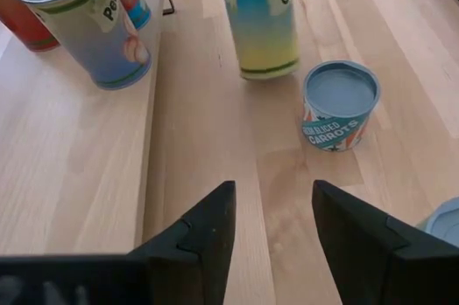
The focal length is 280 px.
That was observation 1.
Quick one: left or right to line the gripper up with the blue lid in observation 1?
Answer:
Right.
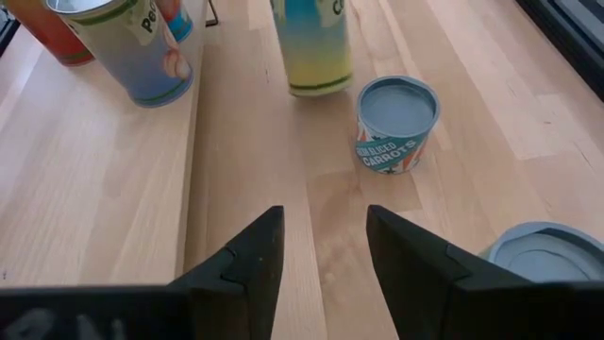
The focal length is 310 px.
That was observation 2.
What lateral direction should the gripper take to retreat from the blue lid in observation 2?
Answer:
Left.
